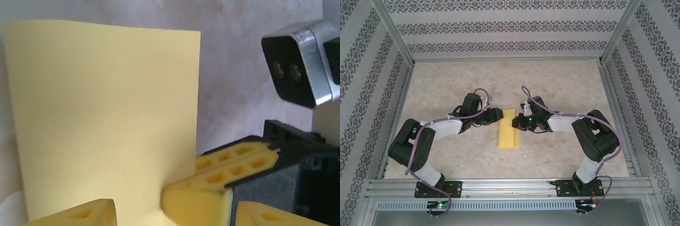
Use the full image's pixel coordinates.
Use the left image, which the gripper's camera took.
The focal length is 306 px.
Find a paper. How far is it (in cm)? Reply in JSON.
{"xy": [102, 125], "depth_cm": 13.2}
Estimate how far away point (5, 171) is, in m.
0.130
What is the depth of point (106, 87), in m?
0.130
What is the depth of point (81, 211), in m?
0.083
